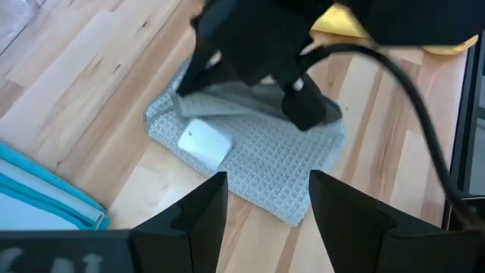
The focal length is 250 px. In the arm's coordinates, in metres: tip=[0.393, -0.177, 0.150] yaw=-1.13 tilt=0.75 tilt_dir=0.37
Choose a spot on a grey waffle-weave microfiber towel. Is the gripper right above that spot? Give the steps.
Grey waffle-weave microfiber towel: at (271, 158)
Where the gripper would land: (246, 216)
Offset right in the image ≈ 0.026 m
Offset up in the image ≈ 0.058 m
Image right, in the arm's axes = (cos(yaw), sin(yaw)) = (cos(-1.13), sin(-1.13)) = (0.427, -0.904)
Image up, in the arm's axes = (-sin(yaw), cos(yaw)) = (0.904, 0.427)
Move = offset right × image right + offset up × image up = 0.026 × (0.427, -0.904) + 0.058 × (0.904, 0.427) = (0.064, 0.001) m
New position = tip + move = (0.393, -0.177) + (0.064, 0.001) = (0.457, -0.176) m
Length of the move = √(0.064² + 0.001²) = 0.064 m
Lined up (within 0.02 m)? 0.064 ≥ 0.02, so no
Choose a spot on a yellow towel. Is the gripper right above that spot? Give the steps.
Yellow towel: at (337, 22)
Where the gripper would land: (246, 216)
Offset right in the image ≈ 0.120 m
Offset up in the image ≈ 0.242 m
Image right, in the arm's axes = (cos(yaw), sin(yaw)) = (cos(-1.13), sin(-1.13)) = (0.427, -0.904)
Image up, in the arm's axes = (-sin(yaw), cos(yaw)) = (0.904, 0.427)
Move = offset right × image right + offset up × image up = 0.120 × (0.427, -0.904) + 0.242 × (0.904, 0.427) = (0.270, -0.005) m
New position = tip + move = (0.393, -0.177) + (0.270, -0.005) = (0.663, -0.182) m
Length of the move = √(0.270² + (-0.005)²) = 0.270 m
Lined up (within 0.02 m)? 0.270 ≥ 0.02, so no
